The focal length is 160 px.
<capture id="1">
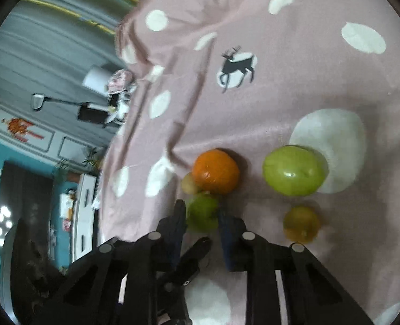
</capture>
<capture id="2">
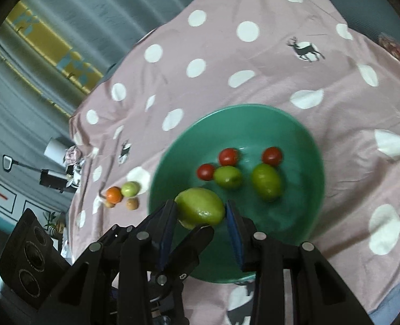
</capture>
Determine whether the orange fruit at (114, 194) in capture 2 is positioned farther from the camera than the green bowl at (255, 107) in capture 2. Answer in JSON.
{"estimate": true}
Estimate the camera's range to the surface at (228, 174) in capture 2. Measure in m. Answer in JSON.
{"estimate_m": 0.216}
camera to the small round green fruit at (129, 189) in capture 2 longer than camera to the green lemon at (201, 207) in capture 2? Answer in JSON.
{"estimate": true}
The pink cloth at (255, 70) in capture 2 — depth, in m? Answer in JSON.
{"estimate_m": 0.328}
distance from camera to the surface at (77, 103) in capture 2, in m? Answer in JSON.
{"estimate_m": 0.841}
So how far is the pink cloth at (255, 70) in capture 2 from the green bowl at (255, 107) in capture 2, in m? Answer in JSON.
{"estimate_m": 0.221}
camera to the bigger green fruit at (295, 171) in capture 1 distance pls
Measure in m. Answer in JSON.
{"estimate_m": 0.093}
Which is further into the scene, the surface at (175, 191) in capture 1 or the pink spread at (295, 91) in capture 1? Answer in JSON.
{"estimate": "surface at (175, 191) in capture 1"}
